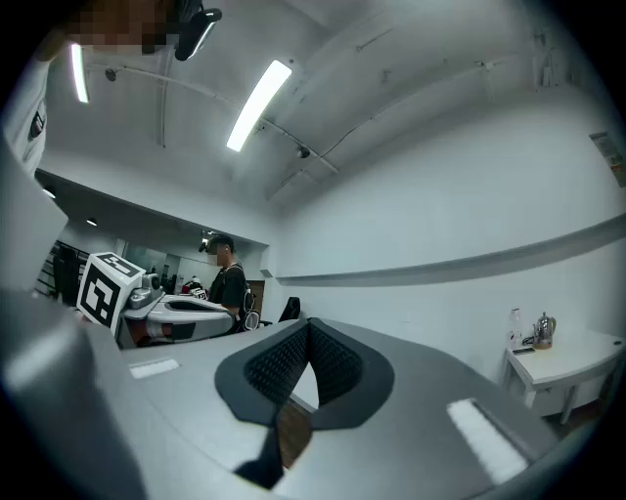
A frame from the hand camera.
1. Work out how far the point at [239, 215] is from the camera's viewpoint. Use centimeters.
The depth is 271.2 centimeters.
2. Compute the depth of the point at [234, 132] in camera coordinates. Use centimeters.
The point at [234, 132] sits about 132.3 centimeters away.
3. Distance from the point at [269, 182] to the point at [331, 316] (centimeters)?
roughly 276.7 centimeters
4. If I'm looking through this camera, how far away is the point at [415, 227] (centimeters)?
The point at [415, 227] sits about 116.3 centimeters away.
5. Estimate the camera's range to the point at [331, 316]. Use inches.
I'd estimate 71.0 inches.
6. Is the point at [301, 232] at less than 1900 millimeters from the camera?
no
